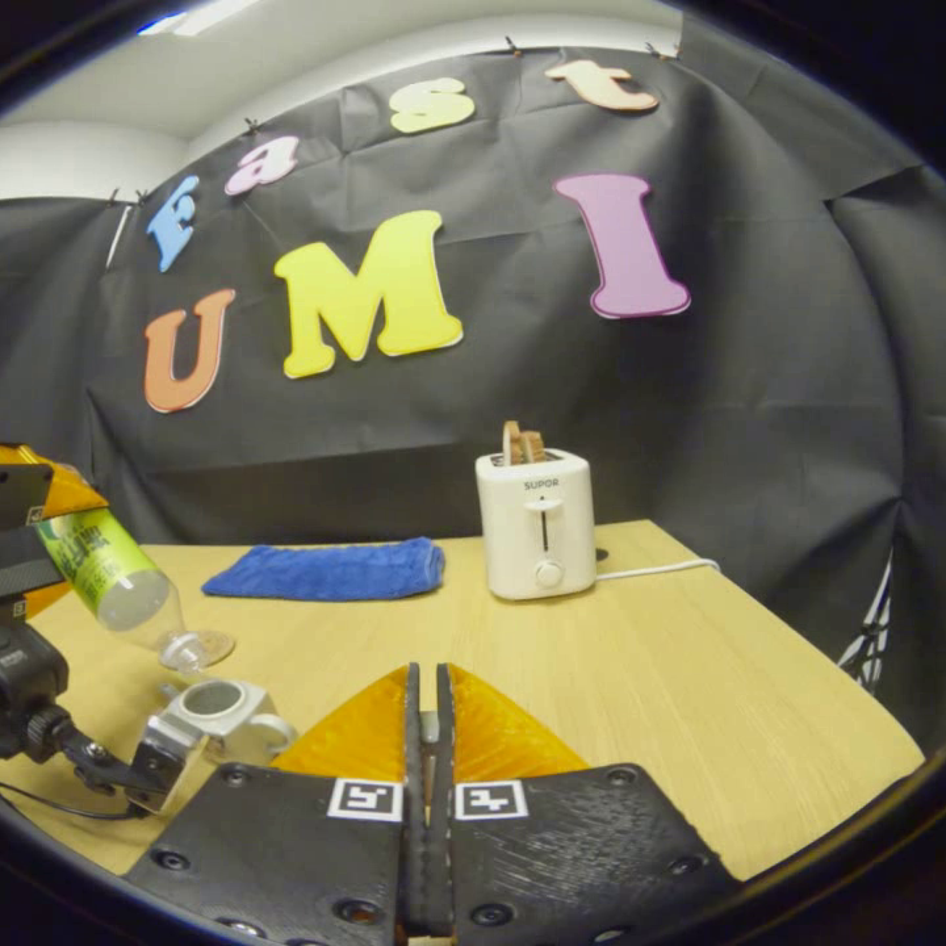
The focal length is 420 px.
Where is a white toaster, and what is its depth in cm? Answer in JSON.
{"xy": [532, 494], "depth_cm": 41.8}
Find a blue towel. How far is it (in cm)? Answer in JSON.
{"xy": [358, 573], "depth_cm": 55.3}
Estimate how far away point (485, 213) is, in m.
0.587
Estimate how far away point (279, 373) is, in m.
0.762
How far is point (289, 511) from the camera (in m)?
0.785
